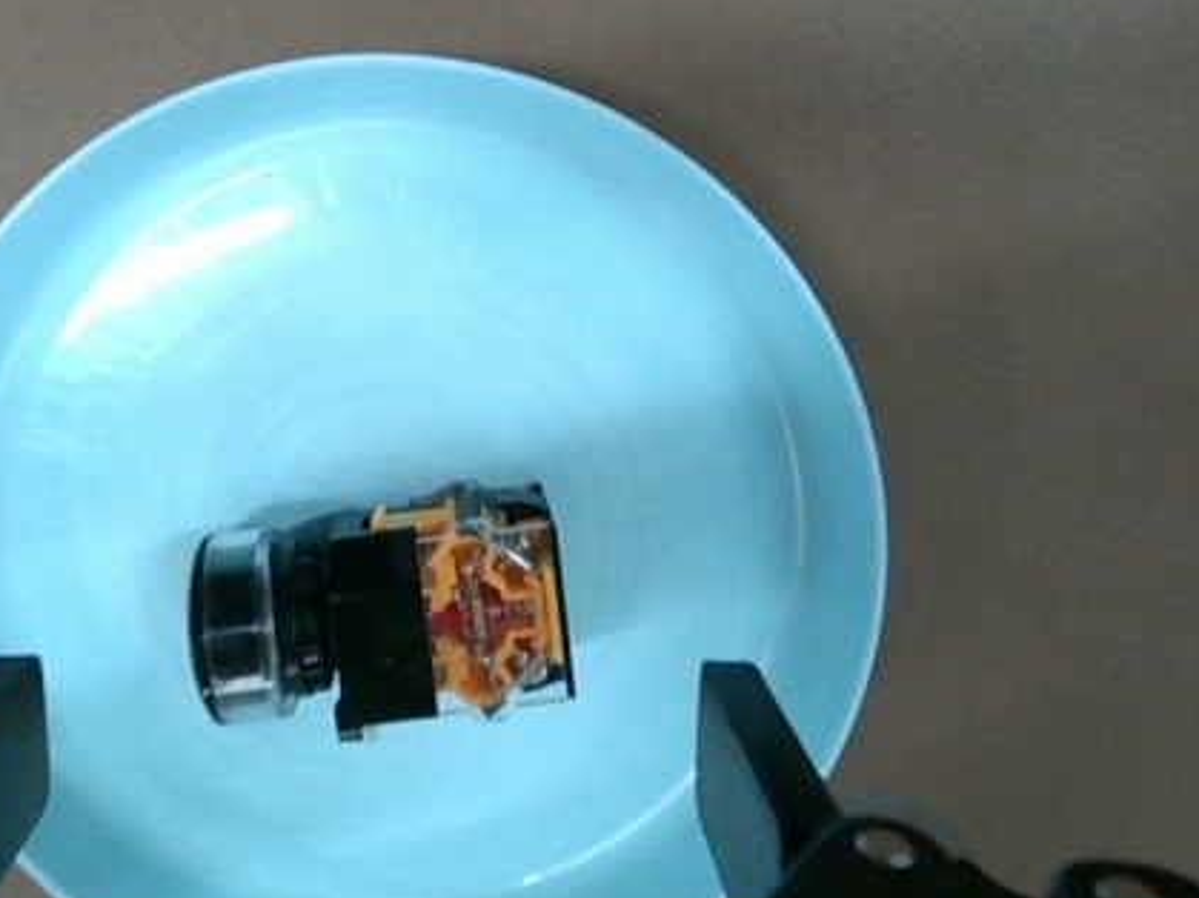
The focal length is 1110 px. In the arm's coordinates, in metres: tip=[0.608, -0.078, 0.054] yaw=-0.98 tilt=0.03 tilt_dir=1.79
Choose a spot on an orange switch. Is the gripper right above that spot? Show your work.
Orange switch: at (390, 622)
Where the gripper would land: (387, 646)
Error right in the picture ≈ 0.001 m
Error up in the picture ≈ 0.004 m
Picture right, in the arm's axes = (cos(yaw), sin(yaw)) = (cos(-0.98), sin(-0.98)) = (0.557, -0.830)
Picture up, in the arm's axes = (-sin(yaw), cos(yaw)) = (0.830, 0.557)
Move = error right × picture right + error up × picture up = 0.001 × (0.557, -0.830) + 0.004 × (0.830, 0.557) = (0.004, 0.001) m
New position = tip + move = (0.608, -0.078) + (0.004, 0.001) = (0.612, -0.077) m
Distance to move = √(0.004² + 0.001²) = 0.004 m
Lined up (within 0.02 m)? 0.004 < 0.02, so yes
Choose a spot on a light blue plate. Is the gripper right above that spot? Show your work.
Light blue plate: at (376, 267)
Where the gripper would land: (387, 646)
Error right in the picture ≈ -0.001 m
Error up in the picture ≈ 0.066 m
Picture right, in the arm's axes = (cos(yaw), sin(yaw)) = (cos(-0.98), sin(-0.98)) = (0.557, -0.830)
Picture up, in the arm's axes = (-sin(yaw), cos(yaw)) = (0.830, 0.557)
Move = error right × picture right + error up × picture up = -0.001 × (0.557, -0.830) + 0.066 × (0.830, 0.557) = (0.054, 0.038) m
New position = tip + move = (0.608, -0.078) + (0.054, 0.038) = (0.662, -0.040) m
Distance to move = √(0.054² + 0.038²) = 0.066 m
Lined up (within 0.02 m)? 0.066 ≥ 0.02, so no
